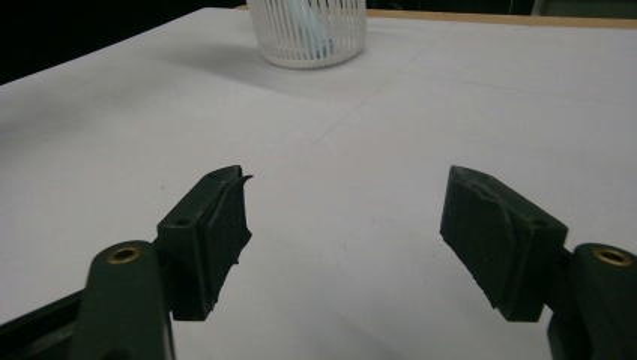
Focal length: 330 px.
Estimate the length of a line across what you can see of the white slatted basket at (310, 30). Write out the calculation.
Physical size ≈ 11.7 cm
Edge pixels: (256, 34), (364, 34)
Size in pixels = 364 - 256 = 108 px
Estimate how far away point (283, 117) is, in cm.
27.9
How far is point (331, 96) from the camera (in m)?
0.294
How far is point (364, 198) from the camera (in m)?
0.194
